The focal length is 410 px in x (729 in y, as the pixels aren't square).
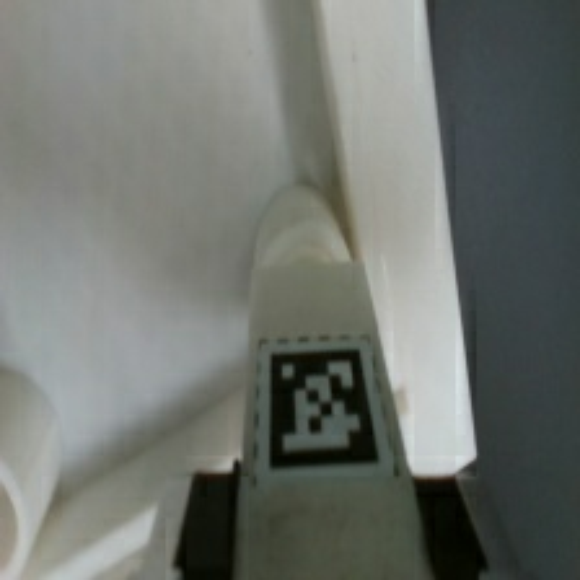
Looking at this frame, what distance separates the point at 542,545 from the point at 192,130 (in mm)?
182

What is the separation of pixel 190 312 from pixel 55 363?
5.1 cm

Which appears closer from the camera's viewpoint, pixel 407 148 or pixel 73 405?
pixel 407 148

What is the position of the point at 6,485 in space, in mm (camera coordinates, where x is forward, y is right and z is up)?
(132, -93, -36)

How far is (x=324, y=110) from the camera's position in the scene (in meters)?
0.14

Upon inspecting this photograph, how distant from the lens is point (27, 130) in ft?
0.45

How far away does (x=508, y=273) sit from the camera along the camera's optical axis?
16.0 centimetres

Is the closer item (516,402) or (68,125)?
(68,125)

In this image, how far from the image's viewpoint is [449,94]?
145 mm

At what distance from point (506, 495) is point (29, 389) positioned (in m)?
0.20

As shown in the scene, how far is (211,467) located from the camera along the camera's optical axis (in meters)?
0.14

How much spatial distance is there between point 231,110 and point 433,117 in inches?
2.57

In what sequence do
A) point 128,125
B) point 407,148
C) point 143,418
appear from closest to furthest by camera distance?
point 407,148, point 128,125, point 143,418

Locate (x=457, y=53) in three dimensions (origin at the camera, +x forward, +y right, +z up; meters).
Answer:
(0.142, 0.056, 0.045)

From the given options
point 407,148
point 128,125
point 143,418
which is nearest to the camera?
point 407,148

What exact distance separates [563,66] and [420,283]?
74 mm

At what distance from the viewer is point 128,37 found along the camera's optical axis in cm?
13.3

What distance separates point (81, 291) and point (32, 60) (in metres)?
0.04

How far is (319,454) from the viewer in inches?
3.00

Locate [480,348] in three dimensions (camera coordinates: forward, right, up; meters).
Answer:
(0.165, 0.075, -0.014)

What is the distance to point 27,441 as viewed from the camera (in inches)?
5.60

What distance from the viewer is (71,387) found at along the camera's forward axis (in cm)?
15.4

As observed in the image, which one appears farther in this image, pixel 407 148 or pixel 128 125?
pixel 128 125
